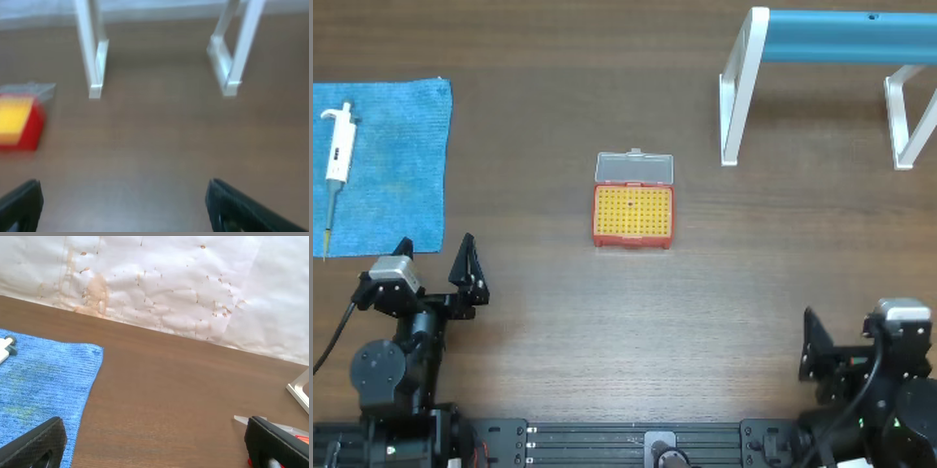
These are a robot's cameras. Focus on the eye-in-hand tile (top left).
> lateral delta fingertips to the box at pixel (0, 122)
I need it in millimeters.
left: 211 mm
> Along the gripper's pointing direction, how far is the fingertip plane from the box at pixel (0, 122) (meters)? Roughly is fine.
around 0.23 m
